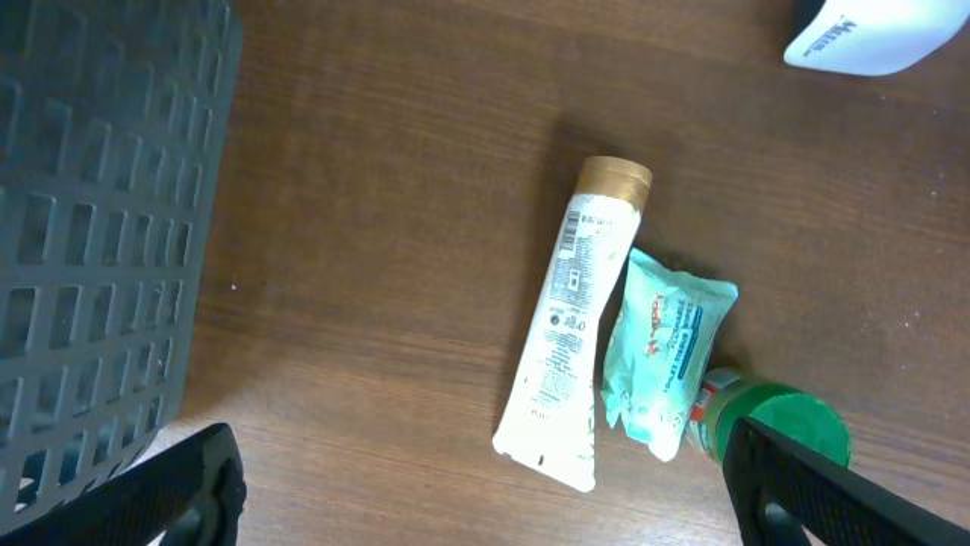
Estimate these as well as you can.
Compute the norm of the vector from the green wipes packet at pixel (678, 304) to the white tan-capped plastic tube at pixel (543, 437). 4.9 in.
